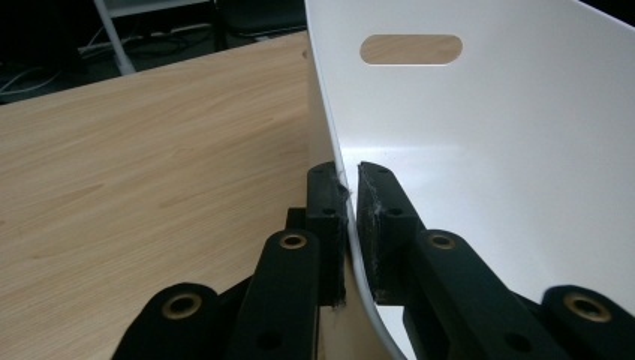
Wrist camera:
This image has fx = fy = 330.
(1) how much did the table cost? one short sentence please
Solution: i can't tell what the table cost from a photo.
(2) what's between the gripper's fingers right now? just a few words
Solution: the edge of a white bin
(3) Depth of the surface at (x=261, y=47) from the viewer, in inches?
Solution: 19.5 inches.
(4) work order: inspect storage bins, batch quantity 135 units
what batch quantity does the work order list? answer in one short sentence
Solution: the work order lists a batch quantity of 135 units.
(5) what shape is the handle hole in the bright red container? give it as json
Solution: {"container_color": "white", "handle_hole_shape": "rounded oblong slot", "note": "the container is white, not bright red"}
